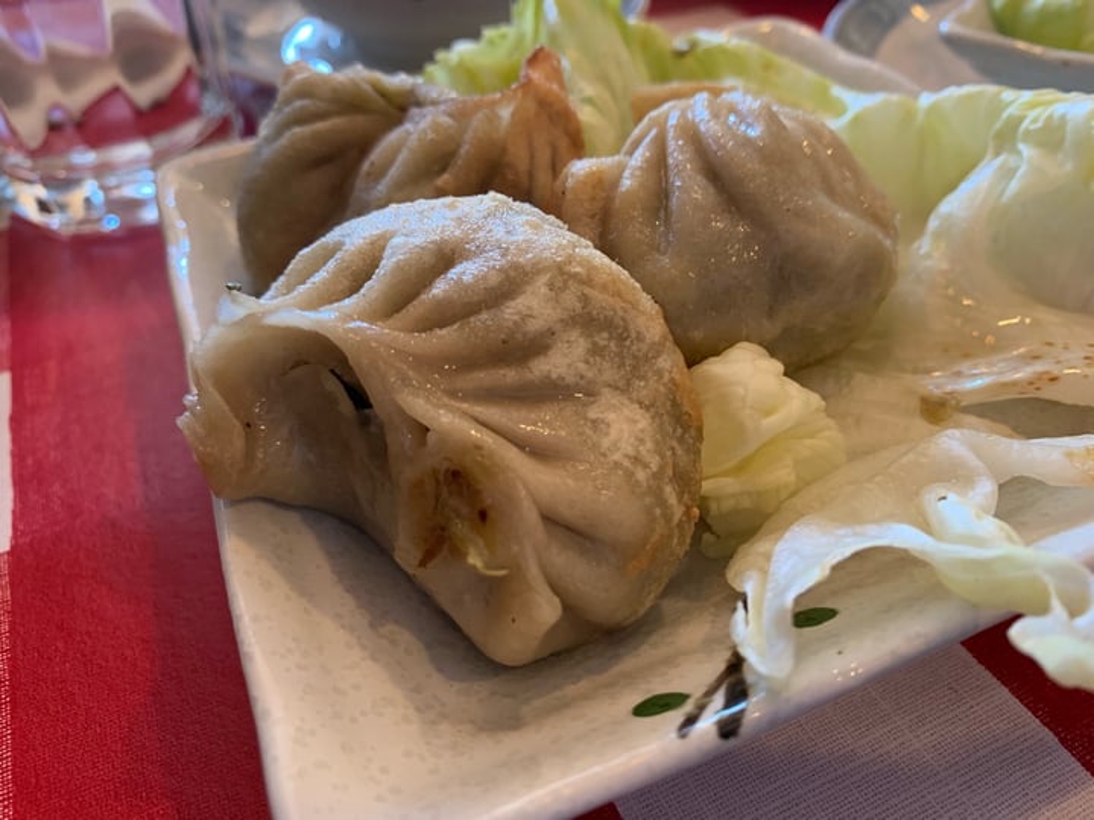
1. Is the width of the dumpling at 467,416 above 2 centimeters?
Yes.
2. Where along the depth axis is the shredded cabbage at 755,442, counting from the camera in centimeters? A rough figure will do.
Close to 24 centimeters.
